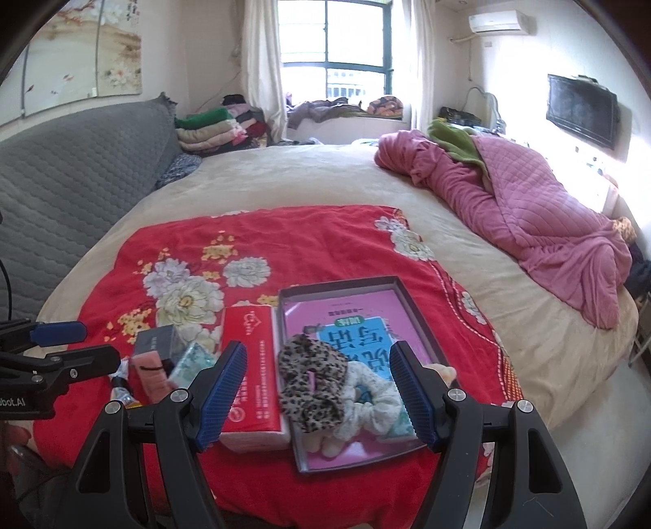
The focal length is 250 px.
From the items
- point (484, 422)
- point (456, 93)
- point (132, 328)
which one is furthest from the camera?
point (456, 93)

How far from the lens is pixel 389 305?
44.0 centimetres

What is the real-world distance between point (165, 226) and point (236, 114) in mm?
1815

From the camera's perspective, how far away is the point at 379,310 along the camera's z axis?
1.415 ft

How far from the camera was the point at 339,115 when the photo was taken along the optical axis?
2452mm

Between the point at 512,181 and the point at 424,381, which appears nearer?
the point at 424,381

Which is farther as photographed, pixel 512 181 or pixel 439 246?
pixel 512 181

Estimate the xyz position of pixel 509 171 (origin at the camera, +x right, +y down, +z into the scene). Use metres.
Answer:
(0.712, -0.406, 0.684)

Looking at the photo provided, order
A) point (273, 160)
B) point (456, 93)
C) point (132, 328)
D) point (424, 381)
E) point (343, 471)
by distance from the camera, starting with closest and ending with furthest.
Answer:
1. point (424, 381)
2. point (343, 471)
3. point (132, 328)
4. point (273, 160)
5. point (456, 93)

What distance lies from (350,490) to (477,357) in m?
0.283

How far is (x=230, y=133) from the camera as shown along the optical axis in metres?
1.582

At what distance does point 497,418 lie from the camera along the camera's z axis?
0.062 metres

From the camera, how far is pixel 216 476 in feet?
0.708

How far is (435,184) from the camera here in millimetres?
865

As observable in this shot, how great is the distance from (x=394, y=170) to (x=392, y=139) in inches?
6.05

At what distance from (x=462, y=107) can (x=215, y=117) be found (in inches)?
116.99

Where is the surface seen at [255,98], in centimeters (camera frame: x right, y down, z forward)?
(-67.8, -186.4, 205.1)

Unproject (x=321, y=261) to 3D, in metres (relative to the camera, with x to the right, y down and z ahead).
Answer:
(0.001, -0.037, 0.544)

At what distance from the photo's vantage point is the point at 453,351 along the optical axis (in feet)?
1.134

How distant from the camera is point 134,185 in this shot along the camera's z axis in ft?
3.162

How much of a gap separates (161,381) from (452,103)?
368.1 cm

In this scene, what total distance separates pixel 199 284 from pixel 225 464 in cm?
37.3
